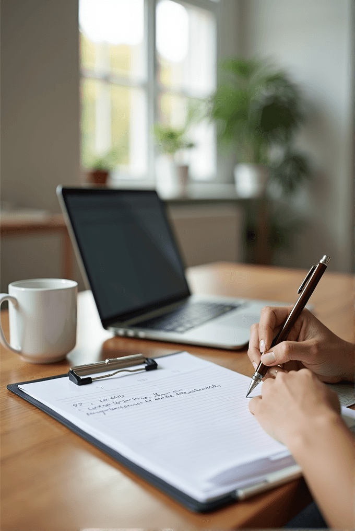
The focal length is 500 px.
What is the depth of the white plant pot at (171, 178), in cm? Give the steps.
Edge pixels: (167, 154), (167, 198)
Real span ≈ 30.8 cm
Apparent span = 198 - 154 = 44 px
Depth = focal length · real span / apparent span = 500 · 30.8 / 44 = 350.0 cm
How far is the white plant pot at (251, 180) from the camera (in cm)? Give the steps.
Edge pixels: (250, 163), (250, 197)
Real span ≈ 26.1 cm
Apparent span = 197 - 163 = 34 px
Depth = focal length · real span / apparent span = 500 · 26.1 / 34 = 383.8 cm
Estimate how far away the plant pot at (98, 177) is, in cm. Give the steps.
Edge pixels: (86, 175), (108, 175)
Real span ≈ 12.9 cm
Apparent span = 108 - 86 = 22 px
Depth = focal length · real span / apparent span = 500 · 12.9 / 22 = 293.2 cm
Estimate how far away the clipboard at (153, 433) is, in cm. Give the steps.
Edge pixels: (8, 387), (299, 475)
Real span ≈ 23.8 cm
Apparent span = √((299 - 8)² + (475 - 387)²) = 304 px
Depth = focal length · real span / apparent span = 500 · 23.8 / 304 = 39.1 cm
